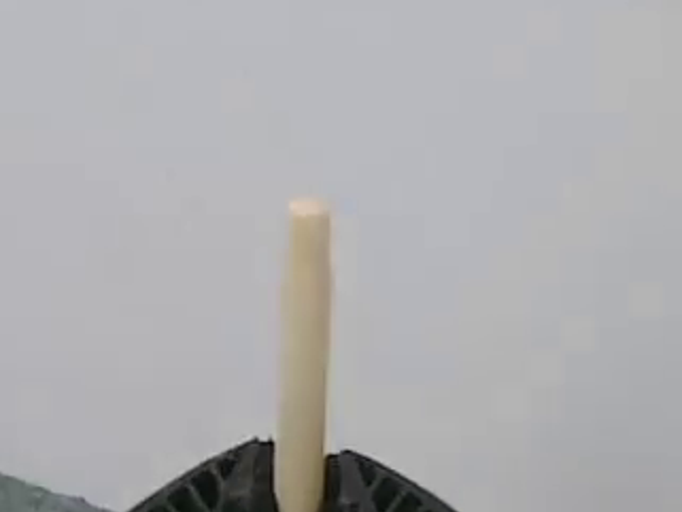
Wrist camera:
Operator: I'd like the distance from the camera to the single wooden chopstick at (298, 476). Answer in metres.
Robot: 0.122 metres
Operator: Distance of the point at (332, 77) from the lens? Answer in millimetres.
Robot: 387 millimetres
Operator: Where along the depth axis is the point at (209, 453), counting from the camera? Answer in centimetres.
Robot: 48.1 centimetres
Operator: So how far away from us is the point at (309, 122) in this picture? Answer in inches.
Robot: 15.7 inches
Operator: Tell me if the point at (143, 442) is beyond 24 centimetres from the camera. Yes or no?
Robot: Yes
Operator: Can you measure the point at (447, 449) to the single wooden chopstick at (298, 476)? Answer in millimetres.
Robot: 332 millimetres
